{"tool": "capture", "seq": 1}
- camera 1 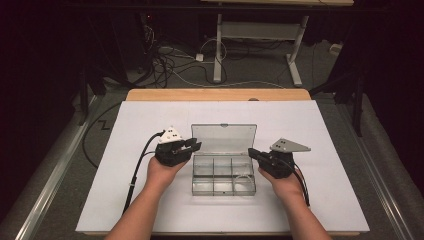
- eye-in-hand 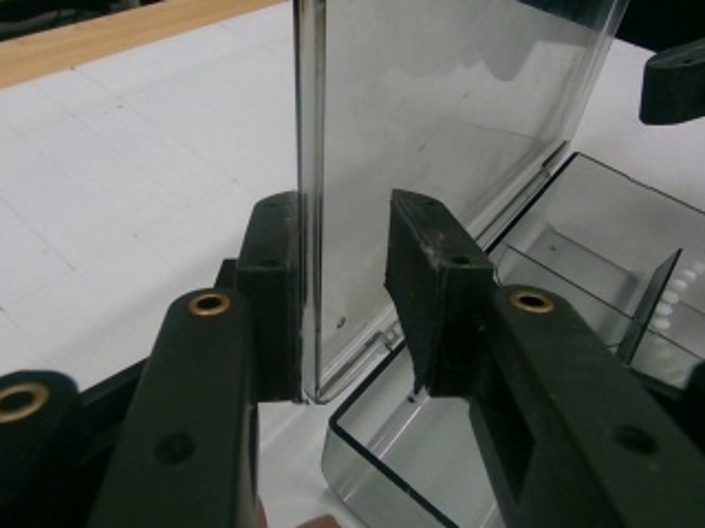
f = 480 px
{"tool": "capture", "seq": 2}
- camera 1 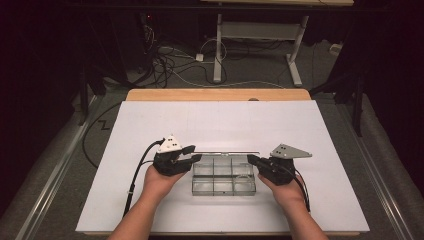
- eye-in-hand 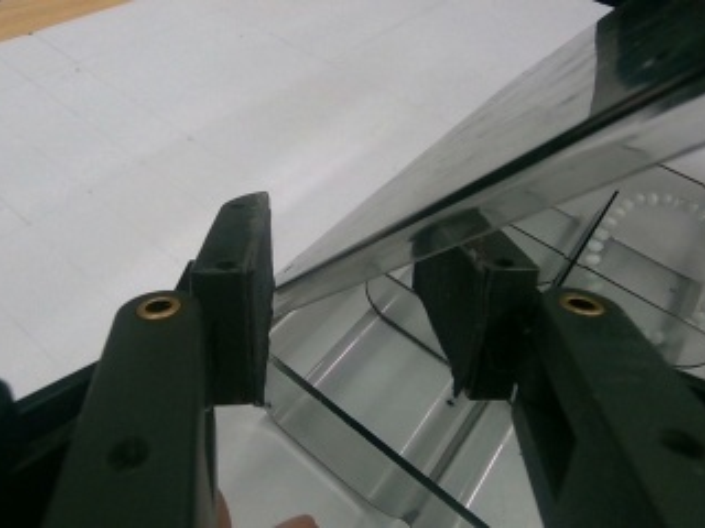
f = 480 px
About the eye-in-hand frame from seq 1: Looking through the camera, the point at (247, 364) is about sixty-two millimetres away.
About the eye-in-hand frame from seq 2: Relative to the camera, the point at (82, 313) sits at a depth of one hundred seventy-five millimetres.
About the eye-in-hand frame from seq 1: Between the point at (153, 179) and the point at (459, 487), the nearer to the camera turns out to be the point at (459, 487).
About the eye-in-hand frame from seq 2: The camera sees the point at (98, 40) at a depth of two hundred ninety-six millimetres.
